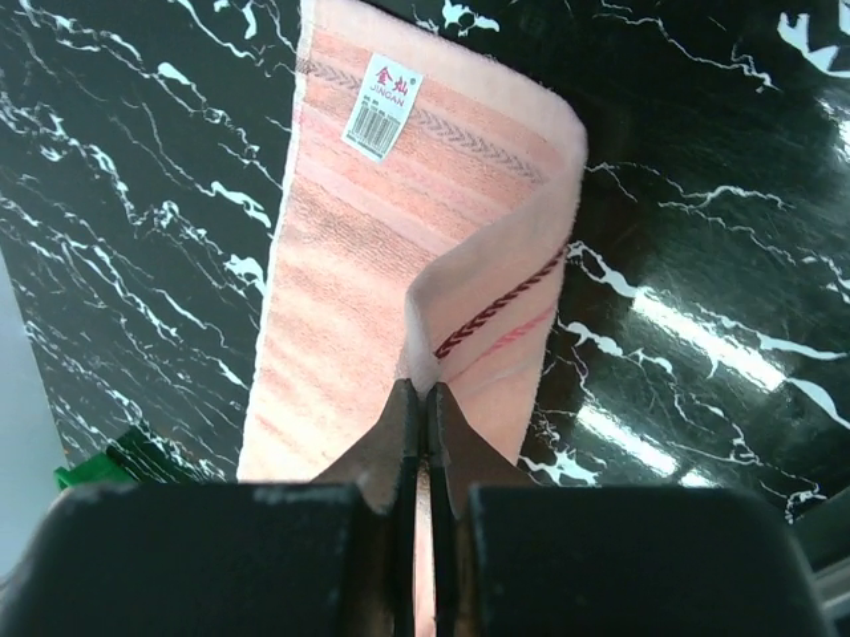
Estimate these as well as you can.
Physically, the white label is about 4.7 centimetres in length.
